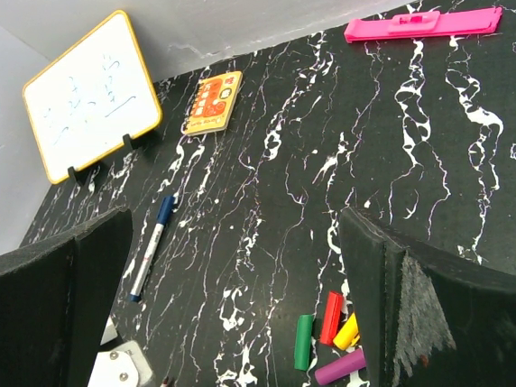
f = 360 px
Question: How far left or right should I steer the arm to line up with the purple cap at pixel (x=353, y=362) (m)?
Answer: Should be 0.080 m to the right.

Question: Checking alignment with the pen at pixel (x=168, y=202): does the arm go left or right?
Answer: Left for the pen at pixel (x=168, y=202).

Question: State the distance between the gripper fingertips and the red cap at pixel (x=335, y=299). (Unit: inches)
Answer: The red cap at pixel (x=335, y=299) is 7.1 in away.

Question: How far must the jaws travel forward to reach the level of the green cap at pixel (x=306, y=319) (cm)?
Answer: 1.0 cm forward.

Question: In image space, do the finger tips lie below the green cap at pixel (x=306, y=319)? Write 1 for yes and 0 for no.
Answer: 0.

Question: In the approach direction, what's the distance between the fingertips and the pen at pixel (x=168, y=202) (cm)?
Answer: 19.4 cm ahead.

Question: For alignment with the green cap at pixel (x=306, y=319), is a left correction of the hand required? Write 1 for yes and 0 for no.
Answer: 0

